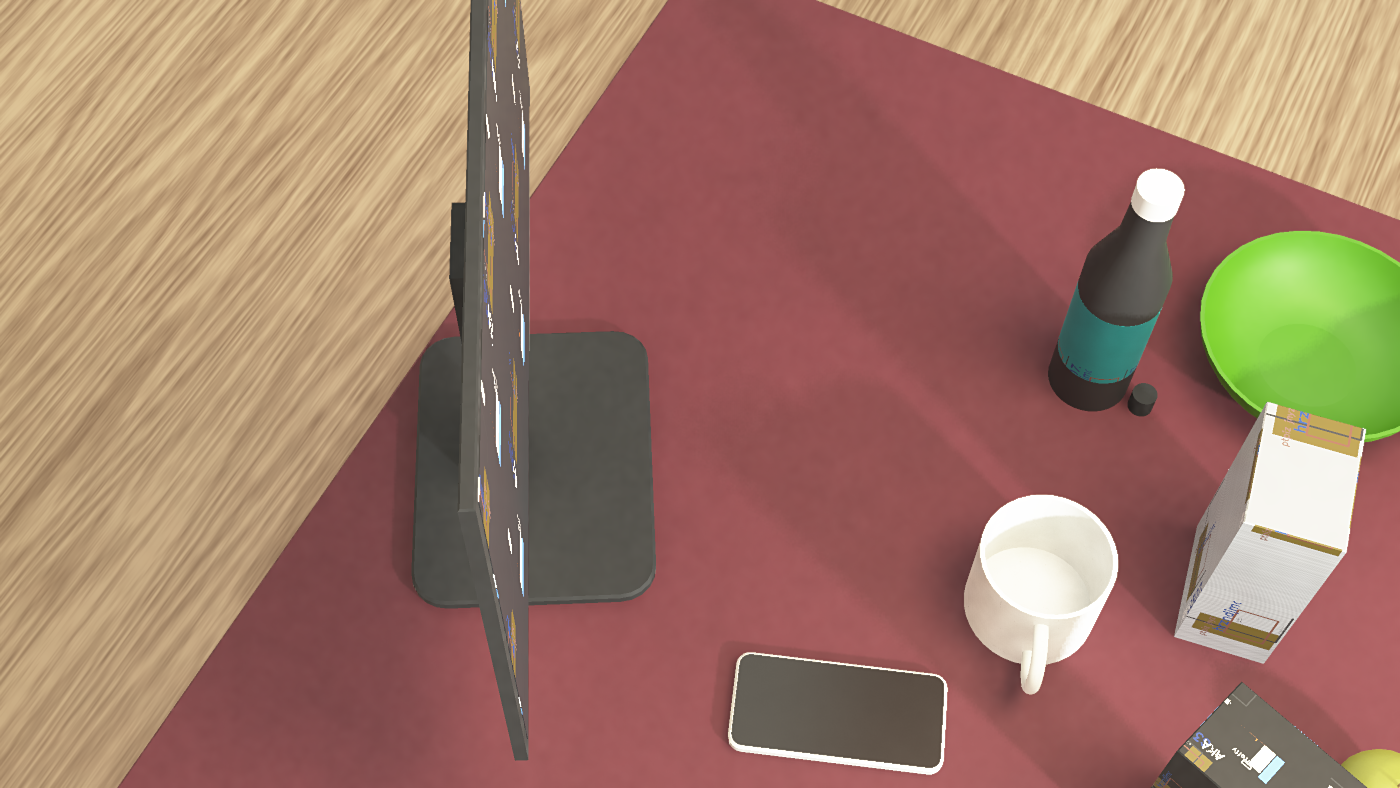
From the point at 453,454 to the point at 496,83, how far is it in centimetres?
37.2

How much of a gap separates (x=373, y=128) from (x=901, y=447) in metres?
1.286

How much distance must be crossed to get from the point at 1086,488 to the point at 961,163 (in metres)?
0.305

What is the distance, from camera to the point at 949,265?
4.505 ft

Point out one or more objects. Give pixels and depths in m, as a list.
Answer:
- phone [838, 713]: 1.174 m
- bowl [1308, 328]: 1.342 m

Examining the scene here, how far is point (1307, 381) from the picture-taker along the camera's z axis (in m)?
1.317

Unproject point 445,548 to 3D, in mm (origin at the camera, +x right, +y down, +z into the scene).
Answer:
(-178, 108, 1231)

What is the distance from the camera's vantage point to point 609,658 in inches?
47.27

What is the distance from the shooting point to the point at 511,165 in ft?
3.518

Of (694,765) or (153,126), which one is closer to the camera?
(694,765)

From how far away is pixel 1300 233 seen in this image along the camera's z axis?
4.369ft

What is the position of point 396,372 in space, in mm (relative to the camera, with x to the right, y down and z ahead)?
(-373, -26, 2166)

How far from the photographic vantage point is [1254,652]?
3.919 ft

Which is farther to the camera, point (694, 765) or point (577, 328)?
point (577, 328)

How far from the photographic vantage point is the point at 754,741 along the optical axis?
116.3cm

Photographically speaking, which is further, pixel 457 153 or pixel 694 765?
pixel 457 153

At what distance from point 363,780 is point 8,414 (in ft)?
3.853

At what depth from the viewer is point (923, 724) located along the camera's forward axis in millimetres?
1170
